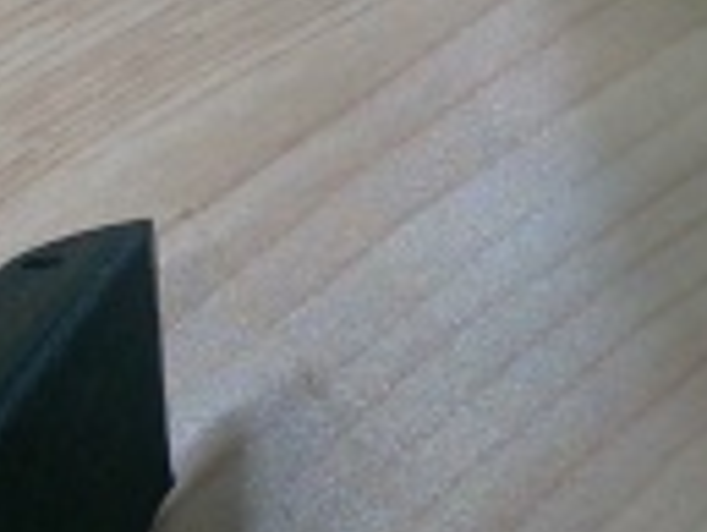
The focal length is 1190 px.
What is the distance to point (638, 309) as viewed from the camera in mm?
115

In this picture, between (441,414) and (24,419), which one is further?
(441,414)

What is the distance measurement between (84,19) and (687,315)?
7.5cm

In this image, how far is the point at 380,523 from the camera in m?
0.11

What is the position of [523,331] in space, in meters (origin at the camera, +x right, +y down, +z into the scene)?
(0.017, 0.006, 0.115)

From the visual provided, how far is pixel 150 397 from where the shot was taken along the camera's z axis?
10.1 cm

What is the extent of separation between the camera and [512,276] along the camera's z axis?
11.8cm

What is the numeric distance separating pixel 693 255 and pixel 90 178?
0.06 metres

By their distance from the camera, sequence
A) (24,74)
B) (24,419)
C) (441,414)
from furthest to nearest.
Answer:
1. (24,74)
2. (441,414)
3. (24,419)

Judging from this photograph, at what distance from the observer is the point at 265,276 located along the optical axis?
120 millimetres

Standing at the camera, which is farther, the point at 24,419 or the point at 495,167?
the point at 495,167

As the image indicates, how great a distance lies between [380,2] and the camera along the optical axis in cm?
13.7

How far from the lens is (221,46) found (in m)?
0.14

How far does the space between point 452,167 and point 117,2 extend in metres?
0.04

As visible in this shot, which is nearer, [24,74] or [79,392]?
[79,392]

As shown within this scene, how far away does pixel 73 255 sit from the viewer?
9.2 centimetres

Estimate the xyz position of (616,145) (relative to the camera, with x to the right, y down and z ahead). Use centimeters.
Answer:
(2.8, -1.3, 12.5)

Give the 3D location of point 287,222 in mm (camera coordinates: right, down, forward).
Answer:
(-6, -4, 123)

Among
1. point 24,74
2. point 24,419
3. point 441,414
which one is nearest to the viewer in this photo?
point 24,419

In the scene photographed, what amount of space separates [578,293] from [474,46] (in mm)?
33

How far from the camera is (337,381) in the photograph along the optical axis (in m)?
0.11

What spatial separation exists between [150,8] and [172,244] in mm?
32
